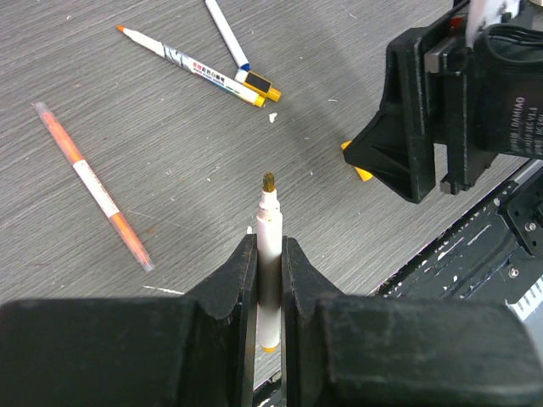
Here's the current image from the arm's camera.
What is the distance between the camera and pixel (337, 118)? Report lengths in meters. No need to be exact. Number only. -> 0.32
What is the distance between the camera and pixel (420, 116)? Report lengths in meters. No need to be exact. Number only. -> 0.17
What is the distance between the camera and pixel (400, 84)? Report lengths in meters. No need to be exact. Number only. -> 0.17
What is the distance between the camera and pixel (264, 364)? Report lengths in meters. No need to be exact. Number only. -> 0.29
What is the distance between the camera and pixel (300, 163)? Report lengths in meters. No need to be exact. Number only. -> 0.31
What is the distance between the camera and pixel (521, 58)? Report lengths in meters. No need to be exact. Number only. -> 0.15
